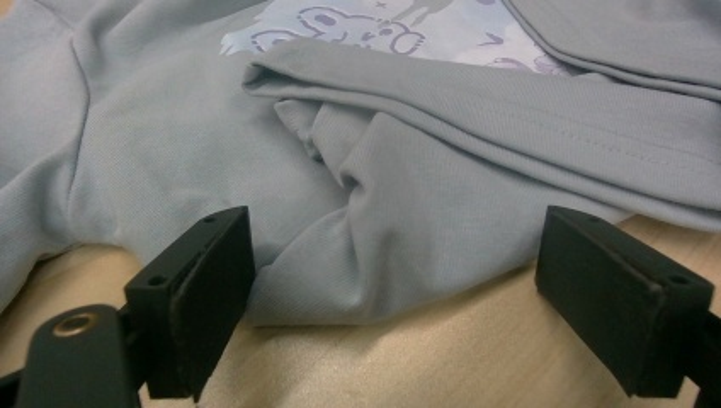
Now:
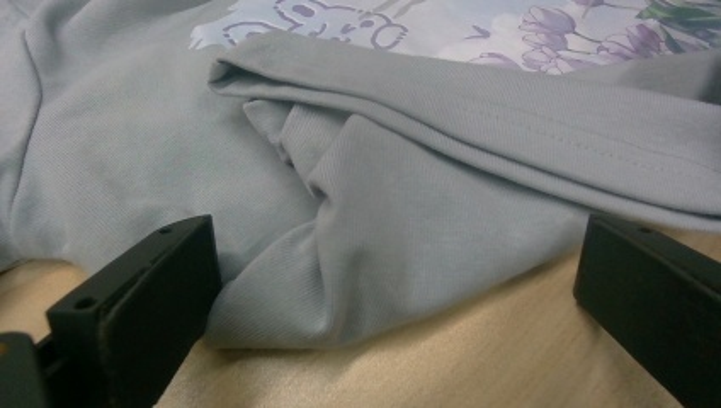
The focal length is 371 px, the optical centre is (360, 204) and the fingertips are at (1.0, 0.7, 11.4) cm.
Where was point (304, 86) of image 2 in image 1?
[333, 87]
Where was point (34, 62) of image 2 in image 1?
[82, 67]
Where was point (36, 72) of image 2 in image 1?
[84, 76]
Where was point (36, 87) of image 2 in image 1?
[84, 90]
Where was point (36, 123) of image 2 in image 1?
[87, 121]
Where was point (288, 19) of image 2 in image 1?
[311, 28]
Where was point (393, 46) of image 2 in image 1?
[411, 52]
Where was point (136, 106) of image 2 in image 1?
[174, 106]
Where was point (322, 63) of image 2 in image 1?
[348, 66]
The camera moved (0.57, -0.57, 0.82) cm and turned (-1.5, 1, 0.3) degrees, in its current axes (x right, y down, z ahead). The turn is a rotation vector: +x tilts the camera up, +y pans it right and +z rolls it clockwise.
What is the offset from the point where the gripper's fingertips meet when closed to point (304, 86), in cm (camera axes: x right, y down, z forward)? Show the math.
In image 1: (333, 87)
Lens distortion: small
Without the rotation = (333, 87) rotated by (1.5, -1, -0.3) degrees = (326, 76)
Parallax in x = 326 − 304 = 22 px
Pixels from centre = 326 − 360 = -34 px
Depth = (focal length × move right − pixels from centre × move ahead) / parallax = (371 × 0.57 − (-34) × 0.82) / 22 = (211.47 − (-27.88)) / 22 = 239.35 / 22 = 10.9 cm
Right of the camera = (x − centre x) × depth / focal length = (304 − 360) × 10.9 / 371 = -1.6 cm
Down from the camera = (y − centre y) × depth / focal length = (86 − 204) × 10.9 / 371 = -3.5 cm
From the fingertips = (right, down, depth) − fingertips = (-1.6, -3.5, 10.9) − (1.0, 0.7, 11.4) = (-2.6, -4.2, -0.5) cm
Between the fingers? no
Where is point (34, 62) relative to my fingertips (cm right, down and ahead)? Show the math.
In image 1: (82, 67)
Lens distortion: small
Without the rotation = (82, 67) rotated by (1.5, -1, -0.3) degrees = (68, 55)
Parallax in x = 68 − 34 = 34 px
Pixels from centre = 68 − 360 = -292 px
Depth = (focal length × move right − pixels from centre × move ahead) / parallax = (371 × 0.57 − (-292) × 0.82) / 34 = (211.47 − (-239.44)) / 34 = 450.91 / 34 = 13.3 cm
Right of the camera = (x − centre x) × depth / focal length = (34 − 360) × 13.3 / 371 = -11.7 cm
Down from the camera = (y − centre y) × depth / focal length = (62 − 204) × 13.3 / 371 = -5.1 cm
From the fingertips = (right, down, depth) − fingertips = (-11.7, -5.1, 13.3) − (1.0, 0.7, 11.4) = (-12.7, -5.8, 1.9) cm
Between the fingers? no
